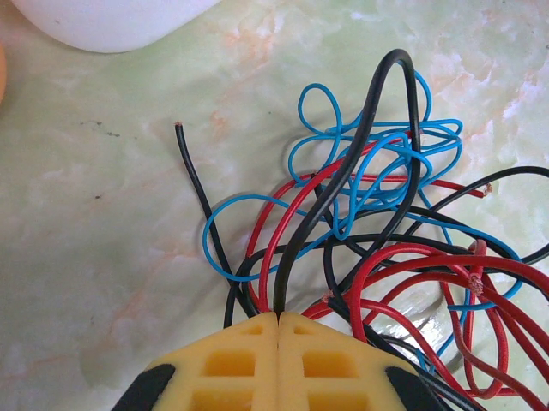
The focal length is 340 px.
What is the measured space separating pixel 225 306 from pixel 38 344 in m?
0.08

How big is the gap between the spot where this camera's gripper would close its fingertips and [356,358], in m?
0.03

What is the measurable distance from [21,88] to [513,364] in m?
0.28

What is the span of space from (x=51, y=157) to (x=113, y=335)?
8.2cm

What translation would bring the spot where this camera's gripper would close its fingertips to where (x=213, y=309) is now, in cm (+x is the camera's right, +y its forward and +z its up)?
(-2.9, 5.5, -1.7)

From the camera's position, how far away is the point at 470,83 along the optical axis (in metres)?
0.20

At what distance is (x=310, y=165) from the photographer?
0.565 feet

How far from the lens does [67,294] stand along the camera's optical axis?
0.14m

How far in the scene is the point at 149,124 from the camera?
0.524 ft

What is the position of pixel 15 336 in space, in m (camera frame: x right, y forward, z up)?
(-0.103, 0.133, -0.053)

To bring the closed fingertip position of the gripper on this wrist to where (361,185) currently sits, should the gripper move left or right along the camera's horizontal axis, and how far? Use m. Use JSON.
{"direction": "right", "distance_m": 0.044}

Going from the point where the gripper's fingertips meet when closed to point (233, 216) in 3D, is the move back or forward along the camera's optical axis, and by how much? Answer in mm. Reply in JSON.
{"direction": "forward", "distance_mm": 64}

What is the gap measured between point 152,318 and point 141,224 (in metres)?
0.04

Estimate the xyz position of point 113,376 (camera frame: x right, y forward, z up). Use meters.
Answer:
(-0.066, 0.138, -0.071)

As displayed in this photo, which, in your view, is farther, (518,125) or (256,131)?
(518,125)

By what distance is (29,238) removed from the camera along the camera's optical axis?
0.14 meters

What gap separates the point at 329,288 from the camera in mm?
146

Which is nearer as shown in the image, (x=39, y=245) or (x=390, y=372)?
(x=390, y=372)

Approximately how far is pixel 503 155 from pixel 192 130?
17.9 cm

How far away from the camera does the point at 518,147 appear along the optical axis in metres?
0.20

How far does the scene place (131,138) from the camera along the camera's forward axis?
0.16m

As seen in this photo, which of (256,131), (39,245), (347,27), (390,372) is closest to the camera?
(390,372)

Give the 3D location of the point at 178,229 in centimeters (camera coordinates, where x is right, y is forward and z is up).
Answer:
(-4.4, 15.4, -1.1)

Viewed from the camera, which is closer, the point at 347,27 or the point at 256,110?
the point at 256,110

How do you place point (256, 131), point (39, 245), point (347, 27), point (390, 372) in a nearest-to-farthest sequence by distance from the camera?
point (390, 372) < point (39, 245) < point (256, 131) < point (347, 27)

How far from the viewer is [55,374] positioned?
0.13 meters

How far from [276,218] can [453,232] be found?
98mm
